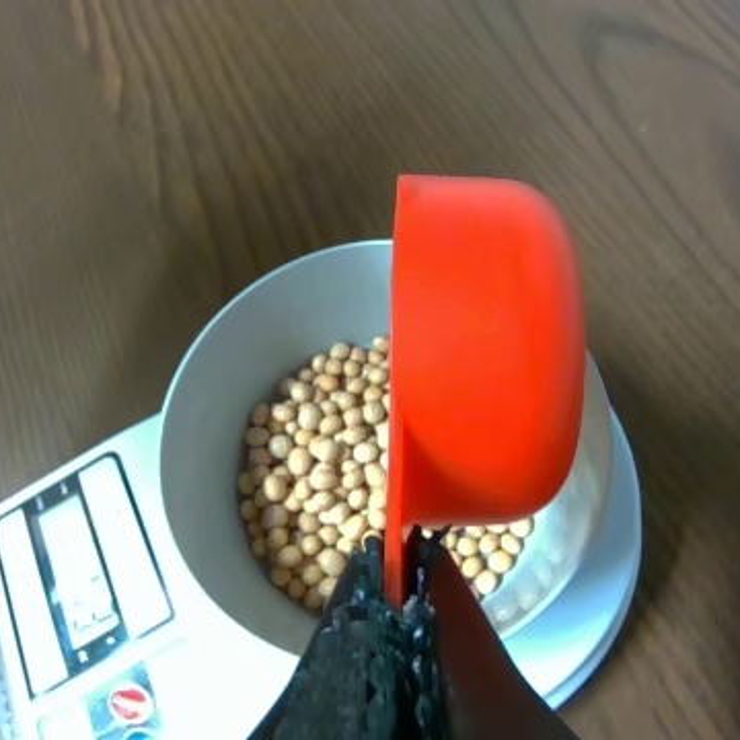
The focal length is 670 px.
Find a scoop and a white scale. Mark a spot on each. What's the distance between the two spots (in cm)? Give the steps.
Scoop: pixel (490, 346), depth ~ 9.1 cm
White scale: pixel (132, 664), depth ~ 21.7 cm
Offset across the image ~ 13.9 cm
Depth offset = 21.7 - 9.1 = 12.6 cm
Distance = sqrt(offset across the image**2 + depth offset**2) = sqrt(13.9**2 + 12.6**2) = 18.8 cm
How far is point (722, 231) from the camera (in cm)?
29.2
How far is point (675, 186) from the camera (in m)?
0.31
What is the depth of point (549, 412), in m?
0.09
